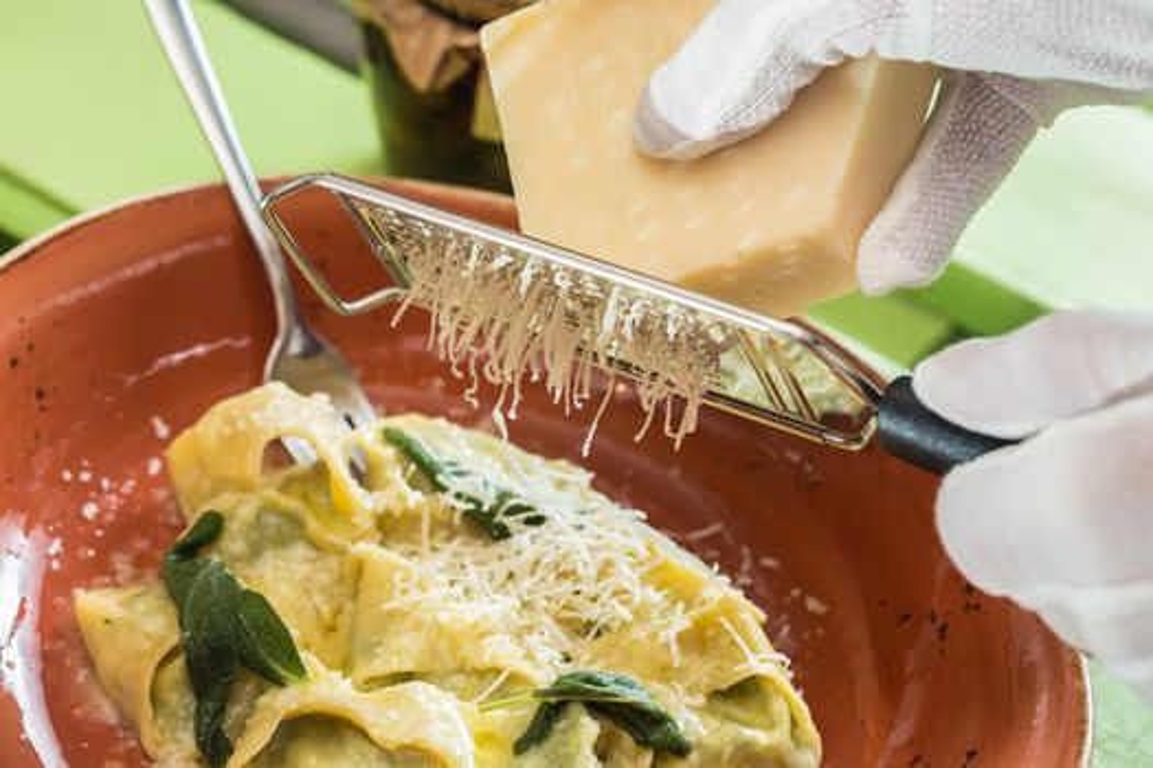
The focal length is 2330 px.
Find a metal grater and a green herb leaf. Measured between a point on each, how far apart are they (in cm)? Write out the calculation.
Metal grater: at (736, 336), depth ≈ 61.7 cm
Green herb leaf: at (609, 707), depth ≈ 63.3 cm
Offset in the image plane ≈ 10.6 cm
Depth offset = 63.3 - 61.7 = 1.6 cm
Straight-line distance = √(offset in the image plane² + depth offset²) = √(10.6² + 1.6²) = 10.7 cm
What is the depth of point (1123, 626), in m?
0.547
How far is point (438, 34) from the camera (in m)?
0.811
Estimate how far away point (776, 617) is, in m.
0.713
